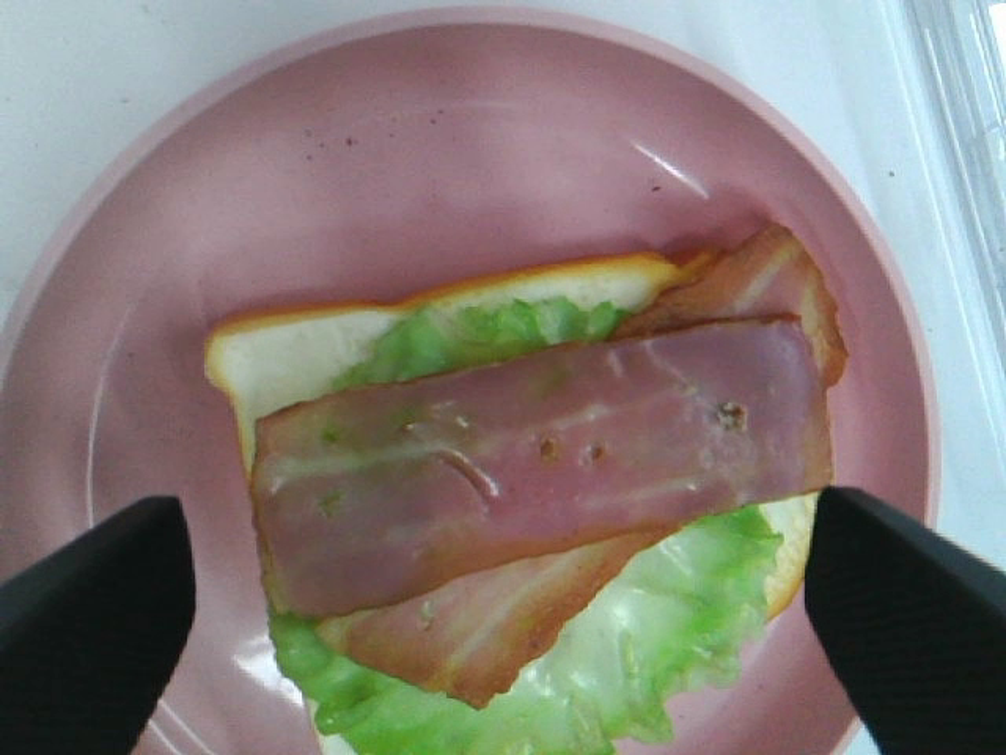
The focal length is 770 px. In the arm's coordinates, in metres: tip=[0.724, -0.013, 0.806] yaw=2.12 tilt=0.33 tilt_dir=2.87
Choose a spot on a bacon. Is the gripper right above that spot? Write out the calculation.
Bacon: at (393, 491)
Spot straight below the gripper: (449, 472)
Gap right in the picture ≈ -0.011 m
Gap up in the picture ≈ -0.003 m
Picture right, in the arm's axes = (cos(yaw), sin(yaw)) = (cos(2.12), sin(2.12)) = (-0.522, 0.853)
Picture up, in the arm's axes = (-sin(yaw), cos(yaw)) = (-0.853, -0.522)
Move = gap right × picture right + gap up × picture up = -0.011 × (-0.522, 0.853) + (-0.003) × (-0.853, -0.522) = (0.008, -0.008) m
Target = tip + move = (0.724, -0.013) + (0.008, -0.008) = (0.732, -0.021) m
Length of the move = √(0.008² + (-0.008)²) = 0.011 m
Lined up (within 0.02 m)? 0.011 < 0.02, so yes
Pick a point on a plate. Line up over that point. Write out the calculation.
Plate: at (396, 156)
Spot straight below the gripper: (449, 472)
Gap right in the picture ≈ -0.007 m
Gap up in the picture ≈ 0.065 m
Picture right, in the arm's axes = (cos(yaw), sin(yaw)) = (cos(2.12), sin(2.12)) = (-0.522, 0.853)
Picture up, in the arm's axes = (-sin(yaw), cos(yaw)) = (-0.853, -0.522)
Move = gap right × picture right + gap up × picture up = -0.007 × (-0.522, 0.853) + 0.065 × (-0.853, -0.522) = (-0.052, -0.040) m
Target = tip + move = (0.724, -0.013) + (-0.052, -0.040) = (0.672, -0.053) m
Length of the move = √((-0.052)² + (-0.040)²) = 0.066 m
Already lined up (within 0.02 m)? 0.066 ≥ 0.02, so no
